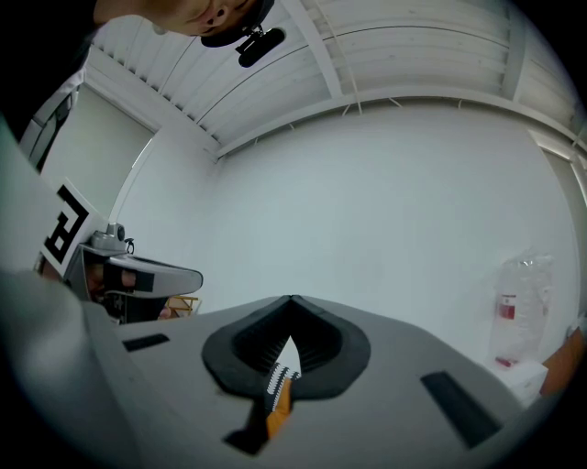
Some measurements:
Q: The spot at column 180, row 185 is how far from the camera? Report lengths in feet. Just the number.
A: 4.6
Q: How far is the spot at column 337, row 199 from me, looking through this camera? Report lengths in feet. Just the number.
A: 2.6
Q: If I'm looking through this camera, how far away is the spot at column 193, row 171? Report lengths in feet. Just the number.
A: 5.1
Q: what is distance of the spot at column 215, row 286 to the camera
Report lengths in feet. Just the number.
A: 3.4
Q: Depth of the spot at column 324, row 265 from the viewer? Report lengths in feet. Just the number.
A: 2.3
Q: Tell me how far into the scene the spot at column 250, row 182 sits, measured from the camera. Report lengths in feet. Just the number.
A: 4.2
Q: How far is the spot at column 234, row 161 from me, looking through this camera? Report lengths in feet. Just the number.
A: 5.4
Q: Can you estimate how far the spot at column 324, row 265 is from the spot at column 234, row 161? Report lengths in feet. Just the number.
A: 5.7
